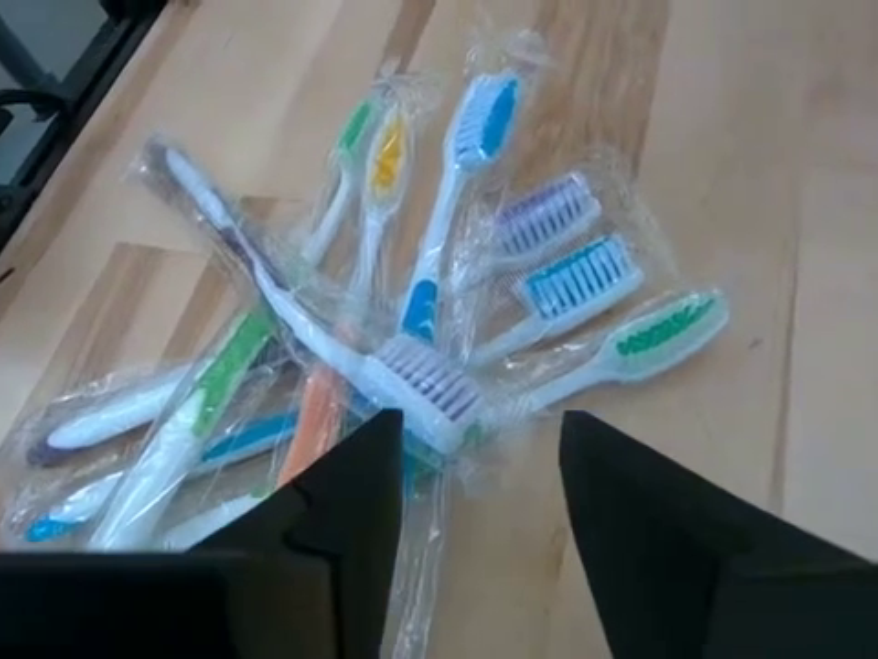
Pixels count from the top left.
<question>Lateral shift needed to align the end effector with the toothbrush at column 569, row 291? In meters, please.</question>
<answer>That's 0.026m right.</answer>
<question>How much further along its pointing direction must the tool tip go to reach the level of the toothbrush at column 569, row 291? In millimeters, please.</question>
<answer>The toothbrush at column 569, row 291 is 52mm ahead.</answer>
